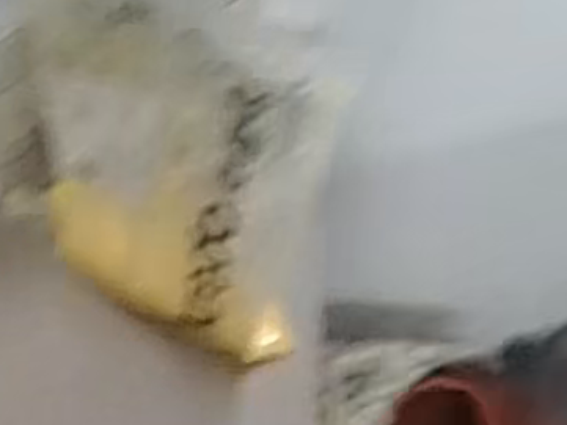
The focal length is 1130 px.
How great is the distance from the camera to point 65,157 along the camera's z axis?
731 millimetres

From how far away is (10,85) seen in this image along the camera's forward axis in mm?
711

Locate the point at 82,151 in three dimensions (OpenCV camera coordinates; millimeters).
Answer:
(-129, -39, 716)

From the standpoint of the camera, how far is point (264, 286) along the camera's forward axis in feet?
2.301

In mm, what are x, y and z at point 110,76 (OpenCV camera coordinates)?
(-102, -80, 661)

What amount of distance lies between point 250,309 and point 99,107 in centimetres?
15.6

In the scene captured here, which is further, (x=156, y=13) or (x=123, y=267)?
(x=123, y=267)

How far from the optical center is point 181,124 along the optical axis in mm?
655

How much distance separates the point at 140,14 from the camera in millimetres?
622

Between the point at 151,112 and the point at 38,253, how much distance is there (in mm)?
169

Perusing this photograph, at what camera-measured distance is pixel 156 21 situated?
0.620m

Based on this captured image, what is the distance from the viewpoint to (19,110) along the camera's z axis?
72.6 centimetres

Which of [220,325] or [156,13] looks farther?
[220,325]

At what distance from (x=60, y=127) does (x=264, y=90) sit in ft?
0.557

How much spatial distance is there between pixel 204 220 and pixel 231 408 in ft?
0.587

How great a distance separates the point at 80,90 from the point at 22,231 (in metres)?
0.143

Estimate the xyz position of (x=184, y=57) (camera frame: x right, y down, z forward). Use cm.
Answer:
(-5.5, -8.6, 62.5)

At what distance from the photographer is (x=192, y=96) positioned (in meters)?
0.640

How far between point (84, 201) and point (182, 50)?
16.7 centimetres

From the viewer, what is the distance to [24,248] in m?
0.773
